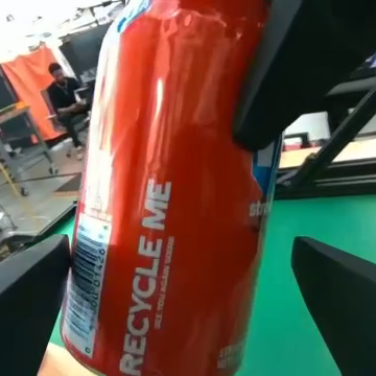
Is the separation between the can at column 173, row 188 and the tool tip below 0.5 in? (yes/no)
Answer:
no
